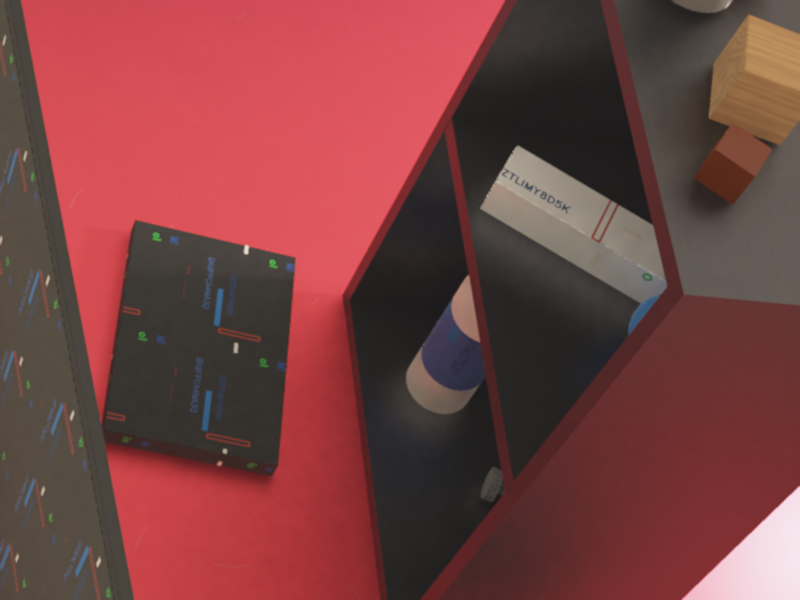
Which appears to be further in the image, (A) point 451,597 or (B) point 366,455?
(B) point 366,455

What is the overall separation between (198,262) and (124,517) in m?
0.252

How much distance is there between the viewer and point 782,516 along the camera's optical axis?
1753 mm

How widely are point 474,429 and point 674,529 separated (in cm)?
31.8

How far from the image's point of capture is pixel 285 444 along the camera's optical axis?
1.619m

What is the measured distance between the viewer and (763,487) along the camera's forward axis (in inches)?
53.07

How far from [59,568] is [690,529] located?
501 millimetres

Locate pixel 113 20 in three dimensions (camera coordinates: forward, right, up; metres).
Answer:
(1.817, -0.272, 0.265)

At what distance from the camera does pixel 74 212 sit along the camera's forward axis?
5.509 feet

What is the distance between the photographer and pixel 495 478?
161.6cm

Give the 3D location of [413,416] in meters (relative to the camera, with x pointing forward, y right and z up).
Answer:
(1.659, 0.012, -0.101)

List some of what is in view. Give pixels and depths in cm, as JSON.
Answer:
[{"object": "box", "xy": [200, 349], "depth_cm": 161.9}]

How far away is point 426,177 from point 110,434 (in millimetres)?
331

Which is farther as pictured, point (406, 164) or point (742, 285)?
point (406, 164)

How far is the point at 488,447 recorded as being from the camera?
166.7cm

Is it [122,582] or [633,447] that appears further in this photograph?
[633,447]

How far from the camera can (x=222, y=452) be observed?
157.0 cm

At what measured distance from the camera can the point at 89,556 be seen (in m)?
1.037
